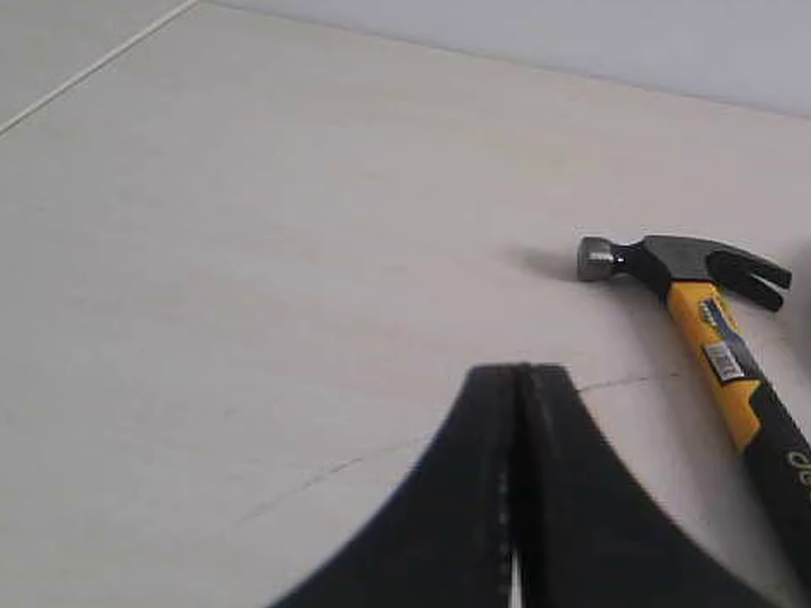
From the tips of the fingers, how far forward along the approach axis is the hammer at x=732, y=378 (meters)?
0.229 metres
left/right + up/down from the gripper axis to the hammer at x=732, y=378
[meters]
0.097 metres to the right / 0.138 metres down
